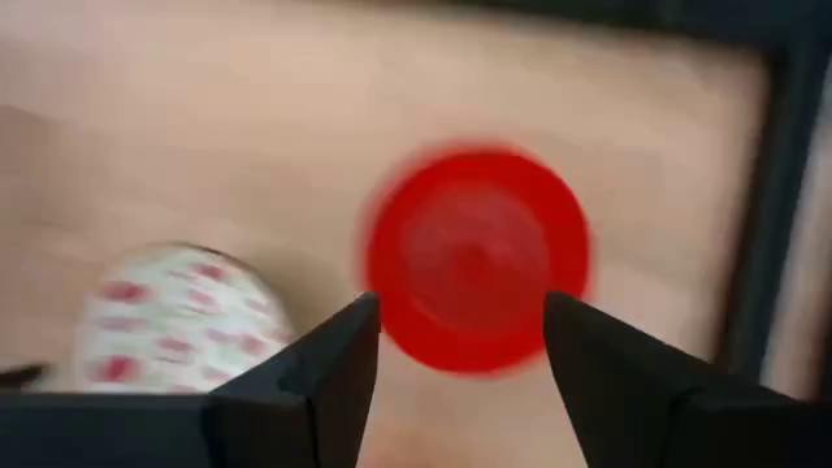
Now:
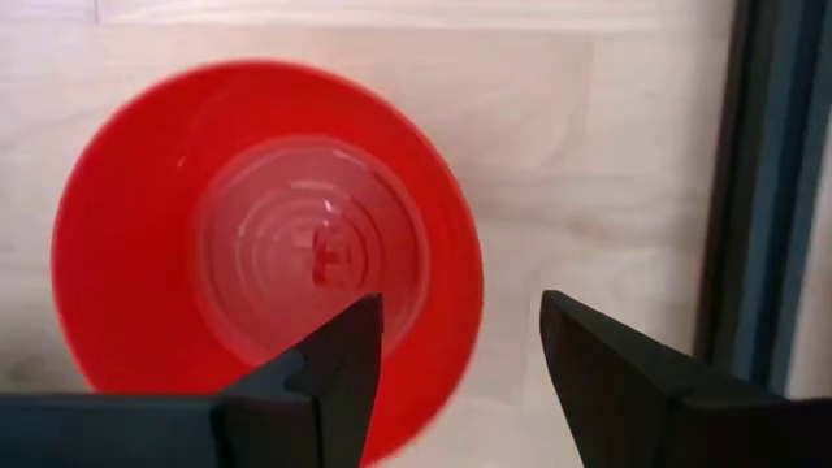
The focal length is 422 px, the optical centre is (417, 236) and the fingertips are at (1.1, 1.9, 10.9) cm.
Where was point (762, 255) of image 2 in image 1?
[758, 290]
